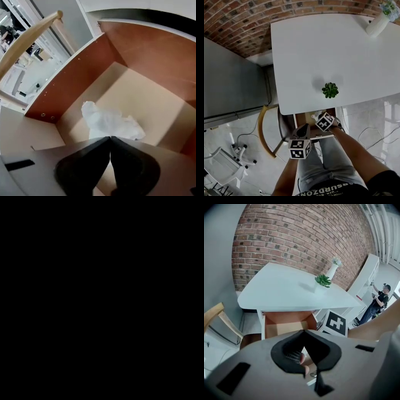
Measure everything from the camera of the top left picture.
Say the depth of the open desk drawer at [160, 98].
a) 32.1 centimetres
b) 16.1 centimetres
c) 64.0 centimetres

b

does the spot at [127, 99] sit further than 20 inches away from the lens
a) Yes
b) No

b

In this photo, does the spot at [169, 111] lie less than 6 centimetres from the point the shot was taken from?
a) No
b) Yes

a

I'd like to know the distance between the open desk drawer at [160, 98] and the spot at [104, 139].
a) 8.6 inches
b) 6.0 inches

b

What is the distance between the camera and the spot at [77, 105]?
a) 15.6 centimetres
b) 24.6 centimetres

b

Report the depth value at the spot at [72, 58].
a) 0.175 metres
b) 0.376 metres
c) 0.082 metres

a

